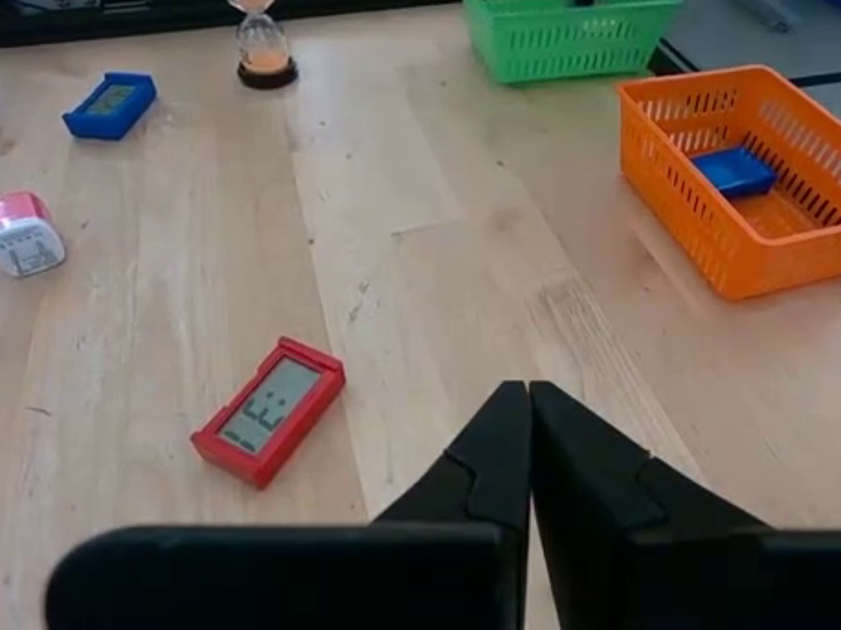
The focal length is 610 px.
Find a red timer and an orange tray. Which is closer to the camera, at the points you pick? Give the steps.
Red timer: pixel (269, 410), depth ≈ 25.8 cm
Orange tray: pixel (775, 171), depth ≈ 38.5 cm
Compare the depths: 25.8 < 38.5
Answer: red timer
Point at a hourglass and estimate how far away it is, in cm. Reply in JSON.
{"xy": [261, 43], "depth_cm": 45.0}
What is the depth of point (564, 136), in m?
0.43
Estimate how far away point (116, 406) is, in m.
0.27
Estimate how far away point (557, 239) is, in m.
0.35
